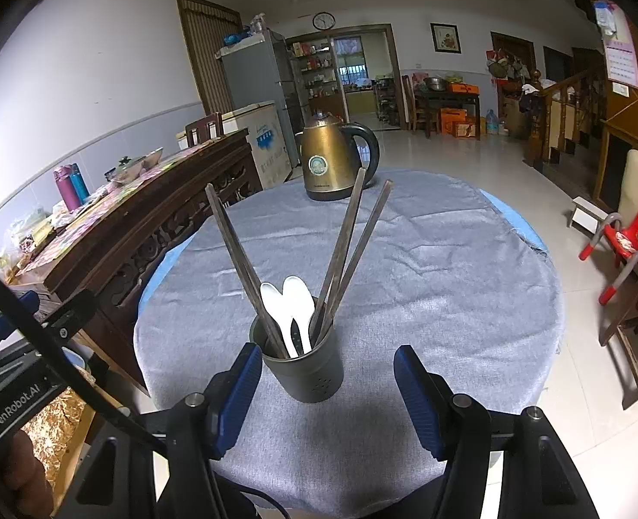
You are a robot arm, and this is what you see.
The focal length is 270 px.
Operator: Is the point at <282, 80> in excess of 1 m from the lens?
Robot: yep
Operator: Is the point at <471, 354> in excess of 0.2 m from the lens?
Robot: yep
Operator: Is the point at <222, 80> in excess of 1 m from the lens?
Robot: yep
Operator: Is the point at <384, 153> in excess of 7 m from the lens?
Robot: nope
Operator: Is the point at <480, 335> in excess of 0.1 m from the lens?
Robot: yep
